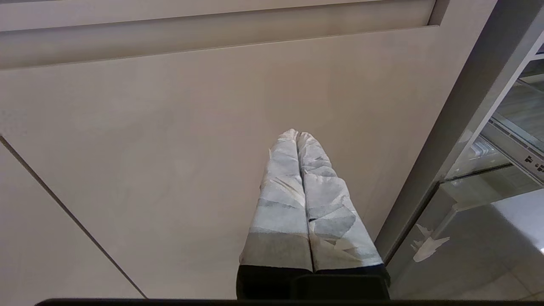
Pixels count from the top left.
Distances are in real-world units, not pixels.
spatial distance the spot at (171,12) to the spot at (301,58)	0.109 m.
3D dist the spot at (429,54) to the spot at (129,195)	0.348 m.
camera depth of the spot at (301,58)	0.241 m.
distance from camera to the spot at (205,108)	0.250 m.
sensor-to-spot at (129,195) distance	0.301 m.
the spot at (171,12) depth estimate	0.190 m.
